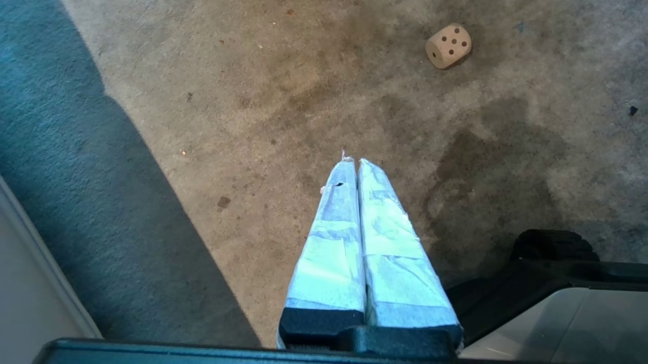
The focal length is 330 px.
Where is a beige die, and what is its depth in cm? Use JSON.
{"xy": [448, 46], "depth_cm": 48.3}
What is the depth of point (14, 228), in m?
0.425
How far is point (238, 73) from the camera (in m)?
0.550
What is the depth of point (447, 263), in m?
0.587
